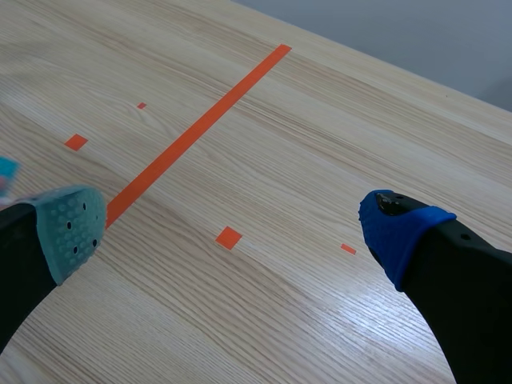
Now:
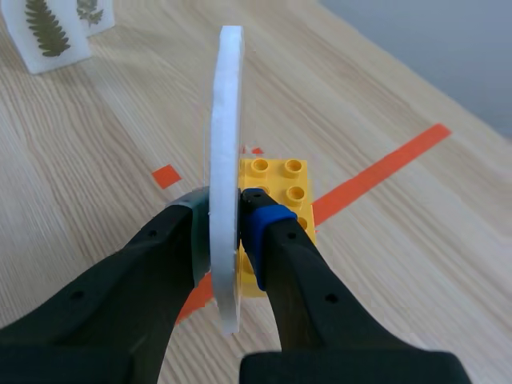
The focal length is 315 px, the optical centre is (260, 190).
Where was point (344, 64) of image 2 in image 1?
[198, 21]
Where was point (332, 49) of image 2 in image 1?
[186, 12]
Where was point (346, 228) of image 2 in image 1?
[219, 135]
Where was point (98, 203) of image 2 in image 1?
[30, 174]
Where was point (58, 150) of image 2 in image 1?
out of view
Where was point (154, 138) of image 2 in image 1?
[59, 120]
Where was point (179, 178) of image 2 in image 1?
[86, 140]
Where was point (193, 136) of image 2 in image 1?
[88, 110]
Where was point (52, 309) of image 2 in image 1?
on the gripper
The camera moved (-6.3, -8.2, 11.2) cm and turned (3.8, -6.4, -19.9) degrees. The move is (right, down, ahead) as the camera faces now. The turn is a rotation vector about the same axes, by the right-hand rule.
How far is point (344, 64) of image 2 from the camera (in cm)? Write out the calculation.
Match in image 1: (198, 21)
Lens distortion: small
Without the rotation = (198, 21) rotated by (-3.8, 6.4, 19.9) degrees = (290, 43)
Shift in x = 290 − 344 = -54 px
Pixels from centre = 290 − 260 = 30 px
Depth = (focal length × move right − pixels from centre × move ahead) / shift = (315 × (-6.3) − 30 × 11.2) / (-54) = (-1984.5 − 336) / (-54) = -2320.5 / (-54) = 43.0 cm
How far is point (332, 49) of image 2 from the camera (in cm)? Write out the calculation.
Match in image 1: (186, 12)
Lens distortion: small
Without the rotation = (186, 12) rotated by (-3.8, 6.4, 19.9) degrees = (282, 32)
Shift in x = 282 − 332 = -50 px
Pixels from centre = 282 − 260 = 22 px
Depth = (focal length × move right − pixels from centre × move ahead) / shift = (315 × (-6.3) − 22 × 11.2) / (-50) = (-1984.5 − 246.4) / (-50) = -2230.9 / (-50) = 44.6 cm
